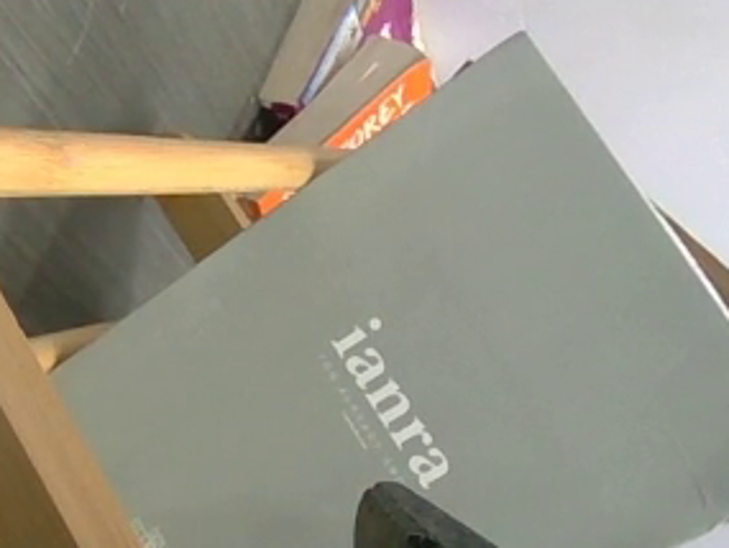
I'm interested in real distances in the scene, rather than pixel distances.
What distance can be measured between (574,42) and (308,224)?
1.215 ft

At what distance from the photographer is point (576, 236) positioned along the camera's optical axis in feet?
1.14

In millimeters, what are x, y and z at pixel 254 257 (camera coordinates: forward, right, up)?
(381, -38, 6)

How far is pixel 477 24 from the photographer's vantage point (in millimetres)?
708

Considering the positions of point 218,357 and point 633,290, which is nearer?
point 633,290

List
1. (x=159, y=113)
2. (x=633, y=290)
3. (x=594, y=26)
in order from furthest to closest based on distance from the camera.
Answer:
(x=594, y=26)
(x=159, y=113)
(x=633, y=290)

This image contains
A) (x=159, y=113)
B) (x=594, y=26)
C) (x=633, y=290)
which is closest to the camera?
(x=633, y=290)

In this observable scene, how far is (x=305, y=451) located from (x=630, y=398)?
10.5 centimetres

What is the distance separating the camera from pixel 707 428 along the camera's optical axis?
337 mm

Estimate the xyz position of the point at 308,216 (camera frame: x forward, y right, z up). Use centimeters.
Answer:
(37.5, -2.0, 1.9)

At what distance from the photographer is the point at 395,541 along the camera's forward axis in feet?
0.40

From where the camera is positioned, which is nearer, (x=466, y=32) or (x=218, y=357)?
(x=218, y=357)

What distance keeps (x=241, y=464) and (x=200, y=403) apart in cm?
2.6

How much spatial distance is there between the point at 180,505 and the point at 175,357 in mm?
55

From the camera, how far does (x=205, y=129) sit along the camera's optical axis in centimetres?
55.8

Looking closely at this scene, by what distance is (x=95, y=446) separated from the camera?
0.41 metres

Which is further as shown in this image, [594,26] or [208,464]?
[594,26]

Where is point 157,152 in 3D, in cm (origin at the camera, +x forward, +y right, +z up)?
(28.1, -5.3, 3.1)

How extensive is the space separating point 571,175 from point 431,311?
58mm

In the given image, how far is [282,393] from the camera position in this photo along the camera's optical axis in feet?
1.25

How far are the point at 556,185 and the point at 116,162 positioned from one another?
0.469ft

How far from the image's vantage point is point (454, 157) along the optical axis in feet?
1.18

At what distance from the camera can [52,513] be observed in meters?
0.12
